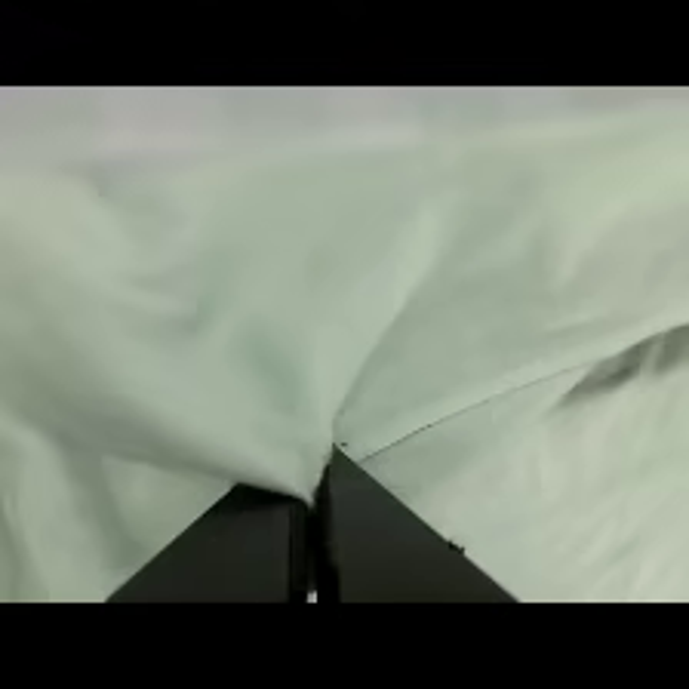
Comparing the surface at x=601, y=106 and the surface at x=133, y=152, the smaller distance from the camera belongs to the surface at x=133, y=152.
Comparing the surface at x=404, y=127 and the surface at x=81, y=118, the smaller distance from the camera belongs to the surface at x=81, y=118.
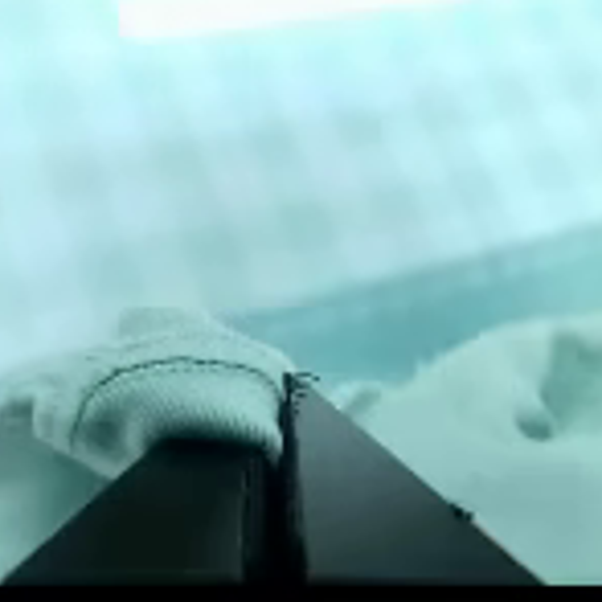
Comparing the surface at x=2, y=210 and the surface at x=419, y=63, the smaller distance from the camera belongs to the surface at x=2, y=210.
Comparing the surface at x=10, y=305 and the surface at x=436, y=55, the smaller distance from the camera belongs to the surface at x=10, y=305.
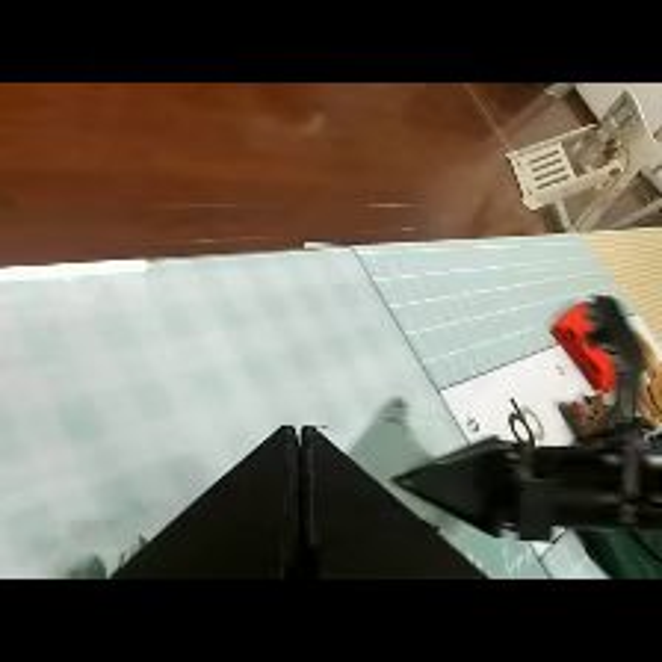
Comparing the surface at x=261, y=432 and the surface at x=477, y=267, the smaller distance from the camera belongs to the surface at x=261, y=432.
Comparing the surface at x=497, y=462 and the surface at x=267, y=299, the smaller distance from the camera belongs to the surface at x=497, y=462.
